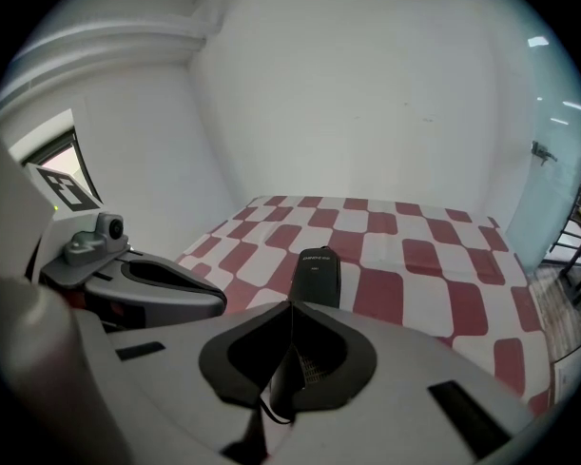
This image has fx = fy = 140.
**What is the distance between the camera and the handset at pixel (315, 277)? Use centimetres.**
Roughly 15.2 centimetres.

**What is the distance between the camera and the spot at pixel (337, 191)? Use centimetres.**
Roughly 94.6 centimetres.

**Tell me the distance between the camera and the spot at pixel (231, 128). Use centimetres.**
Roughly 97.2 centimetres.

**What distance is there between the handset at pixel (315, 277) and the spot at pixel (231, 128)? Use centimetres.**
Roughly 131.6 centimetres.

**What's the range from the camera to the spot at pixel (238, 130)? Use centimetres.**
Roughly 96.2 centimetres.

**Given the spot at pixel (224, 169) and the spot at pixel (228, 331), return the one farther from the camera.**
The spot at pixel (224, 169).

